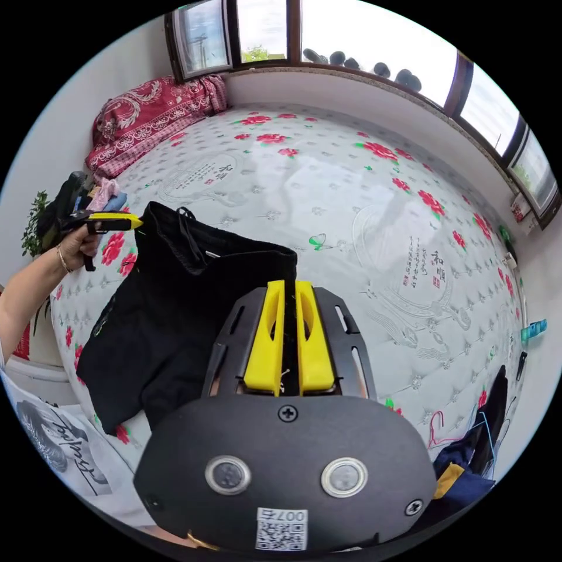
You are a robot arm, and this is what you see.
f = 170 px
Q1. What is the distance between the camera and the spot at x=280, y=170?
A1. 52.9 cm

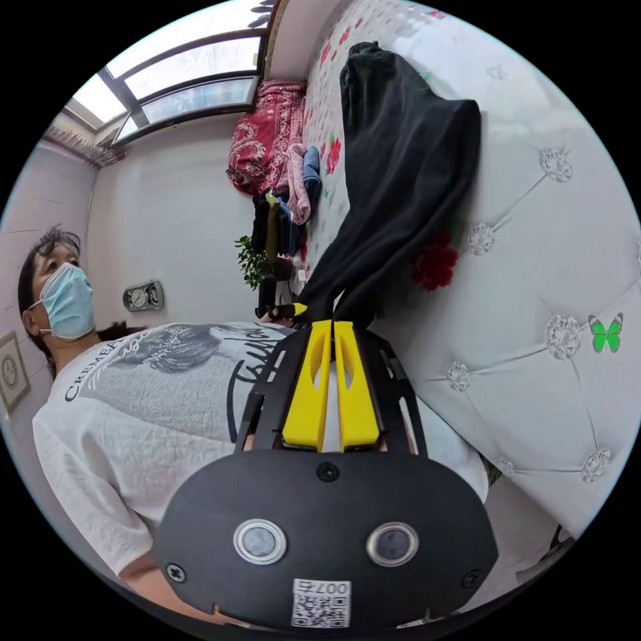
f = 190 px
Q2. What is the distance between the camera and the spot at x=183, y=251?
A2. 157.8 cm

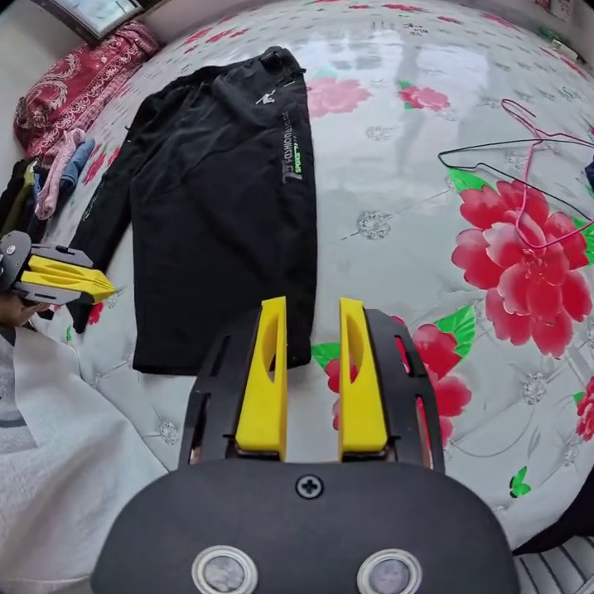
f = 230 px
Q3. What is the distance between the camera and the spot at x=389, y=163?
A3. 27.6 cm

